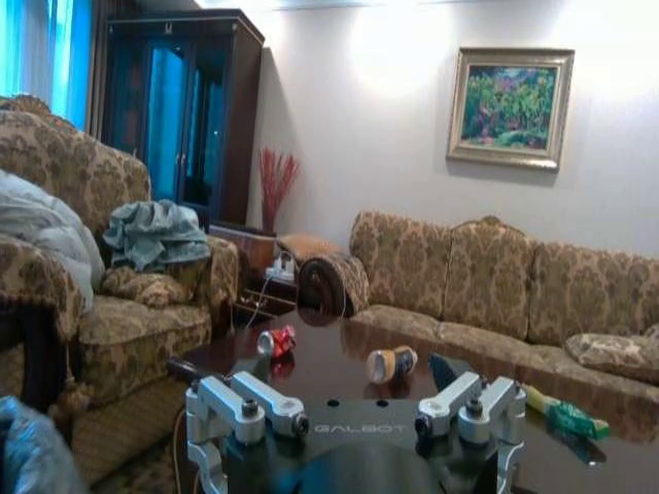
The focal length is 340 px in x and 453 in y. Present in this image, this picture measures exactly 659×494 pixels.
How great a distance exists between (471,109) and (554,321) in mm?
1326

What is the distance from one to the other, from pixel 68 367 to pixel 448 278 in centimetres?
214.4

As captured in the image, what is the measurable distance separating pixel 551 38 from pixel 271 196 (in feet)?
7.827

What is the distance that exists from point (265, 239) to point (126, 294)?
1132 mm

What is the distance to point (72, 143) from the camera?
152.8cm

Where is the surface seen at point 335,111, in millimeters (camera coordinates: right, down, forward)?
(21, -965, 3004)

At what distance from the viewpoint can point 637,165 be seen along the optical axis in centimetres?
228.1

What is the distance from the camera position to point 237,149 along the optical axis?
10.028 feet

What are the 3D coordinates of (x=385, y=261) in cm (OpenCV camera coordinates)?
(39.9, 4.1, 253.3)

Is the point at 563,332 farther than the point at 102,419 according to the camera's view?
Yes

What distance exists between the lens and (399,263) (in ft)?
8.216

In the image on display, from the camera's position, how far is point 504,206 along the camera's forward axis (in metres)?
2.568

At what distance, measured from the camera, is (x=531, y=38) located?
2.494 meters

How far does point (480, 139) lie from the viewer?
2.612 metres

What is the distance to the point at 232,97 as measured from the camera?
114.89 inches

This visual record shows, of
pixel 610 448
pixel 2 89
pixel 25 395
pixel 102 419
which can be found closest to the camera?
pixel 610 448

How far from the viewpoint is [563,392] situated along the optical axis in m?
1.092

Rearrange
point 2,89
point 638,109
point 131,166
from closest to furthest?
point 131,166 < point 638,109 < point 2,89

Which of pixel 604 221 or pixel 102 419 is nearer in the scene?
pixel 102 419

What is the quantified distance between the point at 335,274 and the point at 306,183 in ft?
4.050

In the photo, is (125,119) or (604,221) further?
(125,119)

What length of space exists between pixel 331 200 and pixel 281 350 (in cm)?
215.2

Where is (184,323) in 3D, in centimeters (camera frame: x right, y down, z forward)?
(-60.2, 21.1, 135.7)
